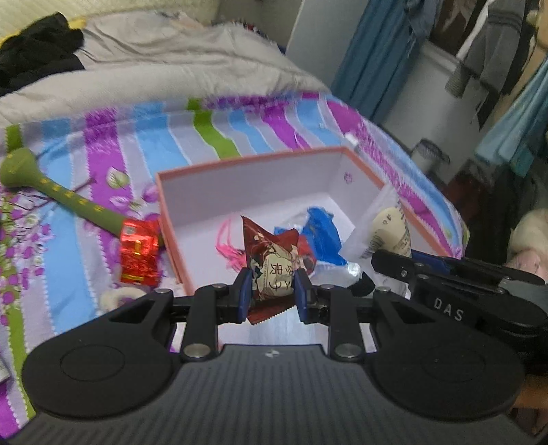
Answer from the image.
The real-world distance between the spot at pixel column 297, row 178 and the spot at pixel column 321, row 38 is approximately 189.0 centimetres.
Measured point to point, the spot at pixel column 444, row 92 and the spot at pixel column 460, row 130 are 34.3 centimetres apart.
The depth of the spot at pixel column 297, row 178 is 44.8 centimetres.
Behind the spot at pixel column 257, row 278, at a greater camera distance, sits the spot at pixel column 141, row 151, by 32.0 centimetres.
